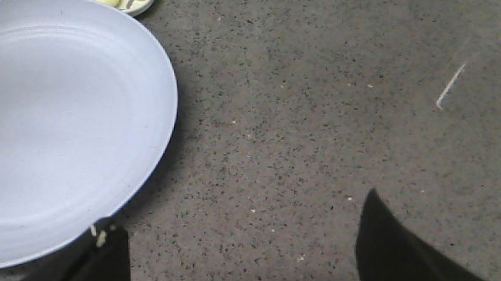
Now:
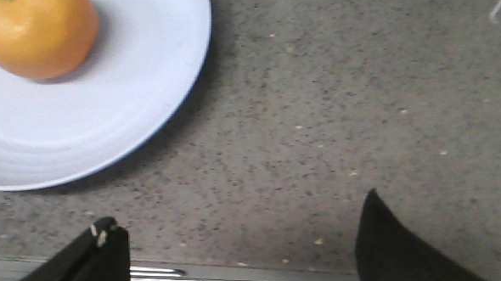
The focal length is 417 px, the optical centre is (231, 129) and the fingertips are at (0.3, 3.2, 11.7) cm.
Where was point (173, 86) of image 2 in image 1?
[136, 167]
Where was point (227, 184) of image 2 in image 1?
[179, 267]
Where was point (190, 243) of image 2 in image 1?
out of view
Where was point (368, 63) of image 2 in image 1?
[320, 152]
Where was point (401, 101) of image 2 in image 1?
[347, 189]
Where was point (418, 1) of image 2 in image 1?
[365, 97]
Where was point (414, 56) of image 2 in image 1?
[361, 147]
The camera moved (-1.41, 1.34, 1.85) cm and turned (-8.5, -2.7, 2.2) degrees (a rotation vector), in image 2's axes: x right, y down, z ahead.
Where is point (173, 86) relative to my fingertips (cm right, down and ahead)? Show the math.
Same point in image 1: (136, 167)
Lens distortion: small
With the camera's turn undone = (136, 167) rotated by (8.5, 2.7, -2.2) degrees = (157, 108)
Disparity in y = 108 - 86 = 22 px
Pixels from centre = 108 - 129 = -21 px
Depth = (focal length * move down - pixels from centre * move ahead) / disparity = (417 * 1.34 - (-21) * 1.85) / 22 = (558.78 - (-38.85)) / 22 = 597.63 / 22 = 27.2 cm
Right of the camera = (x - centre x) * depth / focal length = (173 - 231) * 27.2 / 417 = -3.8 cm
Down from the camera = (y - centre y) * depth / focal length = (86 - 129) * 27.2 / 417 = -2.8 cm
Offset = (right, down, depth) - fingertips = (-3.8, -2.8, 27.2) - (0.3, 3.2, 11.7) = (-4.1, -6.0, 15.5) cm
If I closed now, would that point be between the fingertips? no
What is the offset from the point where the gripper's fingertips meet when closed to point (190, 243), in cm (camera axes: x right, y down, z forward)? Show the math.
Same point in image 1: out of view, so can't triangulate
Estimated depth ≈ 24.5 cm
Right of the camera = (x - centre x) * depth / focal length = (190 - 231) * 24.5 / 417 = -2.4 cm
Down from the camera = (y - centre y) * depth / focal length = (243 - 129) * 24.5 / 417 = 6.7 cm
Offset = (right, down, depth) - fingertips = (-2.4, 6.7, 24.5) - (0.3, 3.2, 11.7) = (-2.7, 3.5, 12.8) cm
If I closed now, would that point be between the fingertips? no
